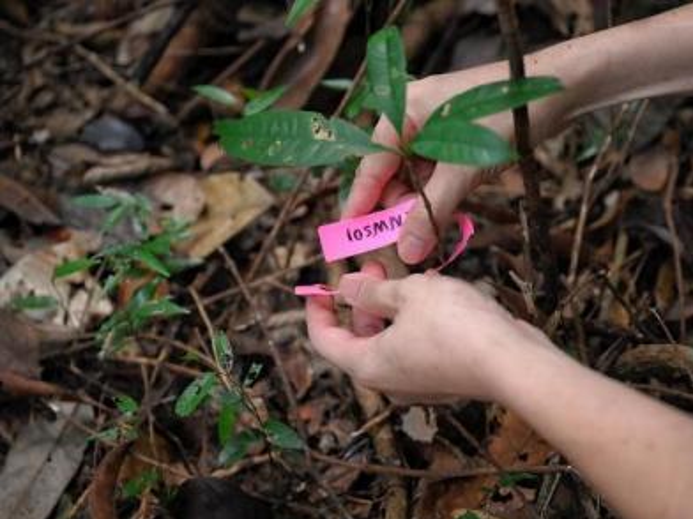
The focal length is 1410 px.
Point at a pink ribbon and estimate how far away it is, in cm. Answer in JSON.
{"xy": [373, 239], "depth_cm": 77.2}
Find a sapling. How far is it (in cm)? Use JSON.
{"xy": [393, 105], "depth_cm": 67.2}
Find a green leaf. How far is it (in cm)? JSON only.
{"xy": [292, 138], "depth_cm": 70.6}
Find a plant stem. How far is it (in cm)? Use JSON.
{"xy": [426, 203], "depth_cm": 70.7}
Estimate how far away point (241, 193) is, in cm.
108.6
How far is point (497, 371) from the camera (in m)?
0.630
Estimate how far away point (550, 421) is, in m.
0.617
